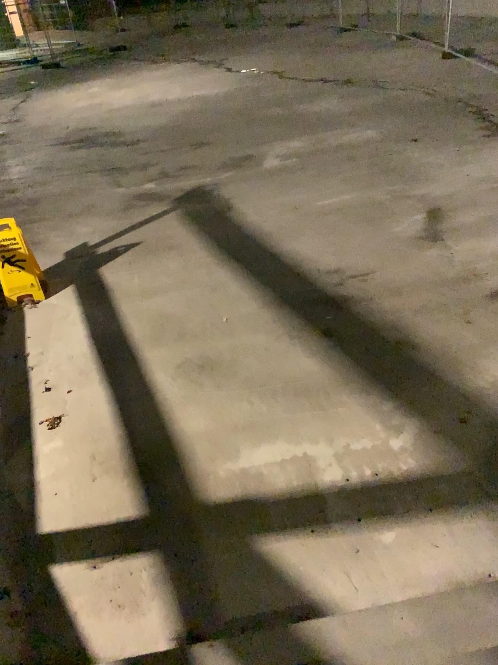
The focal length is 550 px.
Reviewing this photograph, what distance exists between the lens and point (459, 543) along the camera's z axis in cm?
228

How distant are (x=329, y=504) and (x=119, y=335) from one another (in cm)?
196

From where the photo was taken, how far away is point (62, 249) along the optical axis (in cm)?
500

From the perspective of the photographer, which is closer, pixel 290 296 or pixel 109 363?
pixel 109 363

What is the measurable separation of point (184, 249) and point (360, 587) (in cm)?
327

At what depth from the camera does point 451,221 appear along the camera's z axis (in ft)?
15.3

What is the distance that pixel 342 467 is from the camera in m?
2.67

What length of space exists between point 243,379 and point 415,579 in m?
1.48

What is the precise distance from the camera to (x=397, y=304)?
3754 mm

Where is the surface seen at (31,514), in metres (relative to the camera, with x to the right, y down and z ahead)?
(-1.04, 0.90, 2.63)

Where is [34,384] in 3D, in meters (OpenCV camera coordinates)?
(-1.34, 0.37, 3.43)

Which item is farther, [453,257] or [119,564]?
[453,257]

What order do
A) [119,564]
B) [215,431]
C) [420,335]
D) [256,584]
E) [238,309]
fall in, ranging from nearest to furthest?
[256,584], [119,564], [215,431], [420,335], [238,309]

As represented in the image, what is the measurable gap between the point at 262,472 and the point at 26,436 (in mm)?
1360

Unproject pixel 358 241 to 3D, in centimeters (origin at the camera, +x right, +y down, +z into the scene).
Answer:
(92, -70, 458)

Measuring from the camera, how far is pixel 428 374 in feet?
10.3

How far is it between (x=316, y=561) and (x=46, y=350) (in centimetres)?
234

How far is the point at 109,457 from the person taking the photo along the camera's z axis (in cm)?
289

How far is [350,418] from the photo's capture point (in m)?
2.94

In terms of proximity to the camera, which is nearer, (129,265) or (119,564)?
(119,564)

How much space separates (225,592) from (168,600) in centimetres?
23

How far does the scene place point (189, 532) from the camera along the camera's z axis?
2459 mm

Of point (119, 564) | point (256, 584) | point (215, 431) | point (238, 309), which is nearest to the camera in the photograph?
point (256, 584)
